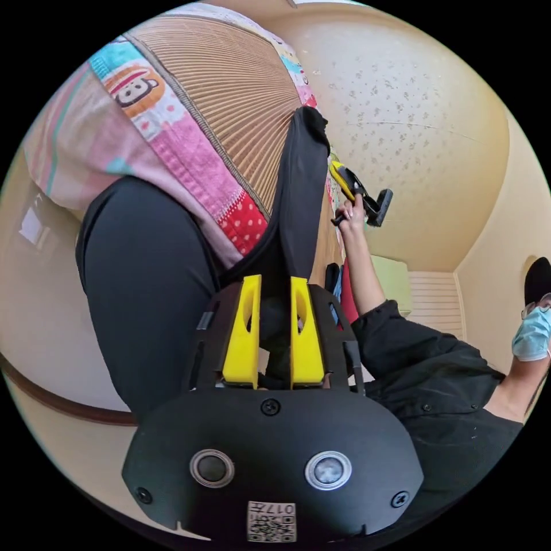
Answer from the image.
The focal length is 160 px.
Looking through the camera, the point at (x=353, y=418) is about 1.6 in away.
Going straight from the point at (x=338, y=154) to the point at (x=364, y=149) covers 12.0 in.
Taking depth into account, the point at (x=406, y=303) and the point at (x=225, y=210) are 127.8 in apart.
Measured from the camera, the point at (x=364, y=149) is 50.5 in away.
